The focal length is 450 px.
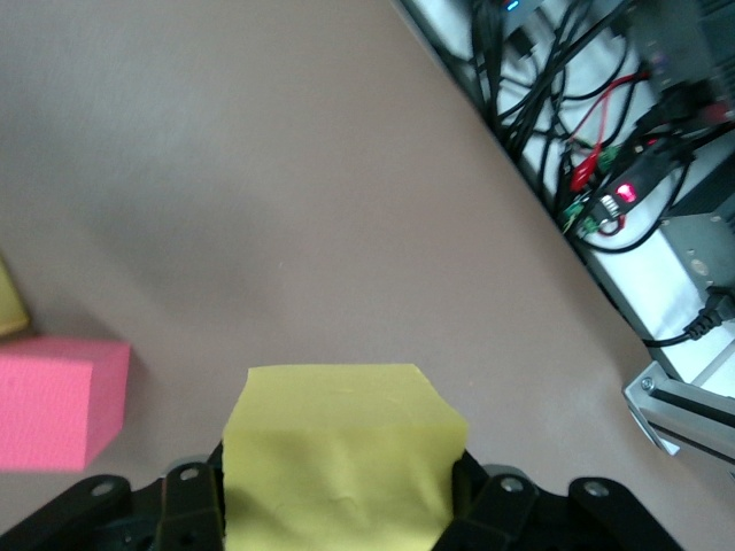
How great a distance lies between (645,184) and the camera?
0.358 meters

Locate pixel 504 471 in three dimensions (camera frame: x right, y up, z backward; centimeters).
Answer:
(3.6, -5.1, -11.8)

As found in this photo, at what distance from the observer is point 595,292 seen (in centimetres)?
37.4

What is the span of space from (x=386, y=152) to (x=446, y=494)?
0.889 feet

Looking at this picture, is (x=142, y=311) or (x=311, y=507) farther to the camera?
(x=142, y=311)

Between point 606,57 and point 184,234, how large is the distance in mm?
367

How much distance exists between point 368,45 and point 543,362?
0.933ft

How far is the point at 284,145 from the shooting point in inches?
12.52

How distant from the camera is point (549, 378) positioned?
0.369 m

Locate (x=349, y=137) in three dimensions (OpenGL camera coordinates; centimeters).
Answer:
(-1.6, 10.5, -32.7)

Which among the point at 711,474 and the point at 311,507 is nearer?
the point at 311,507

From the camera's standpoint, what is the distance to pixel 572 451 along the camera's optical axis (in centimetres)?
37.6

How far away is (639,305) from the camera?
0.398 m

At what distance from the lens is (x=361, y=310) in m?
0.334

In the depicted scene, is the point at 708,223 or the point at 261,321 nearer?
the point at 261,321

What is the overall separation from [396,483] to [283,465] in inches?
1.18

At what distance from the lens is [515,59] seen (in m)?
0.355

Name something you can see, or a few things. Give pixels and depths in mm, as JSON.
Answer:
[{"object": "yellow block", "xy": [339, 454], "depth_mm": 112}, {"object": "red block", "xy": [57, 402], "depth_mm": 239}]
